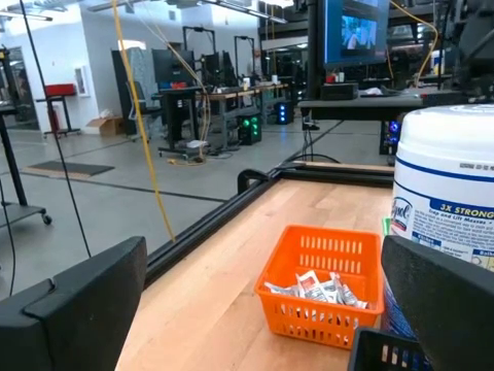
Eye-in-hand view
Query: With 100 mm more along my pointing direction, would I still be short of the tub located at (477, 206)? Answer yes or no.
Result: no
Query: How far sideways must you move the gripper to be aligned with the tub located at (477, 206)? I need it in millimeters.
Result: 122 to the right
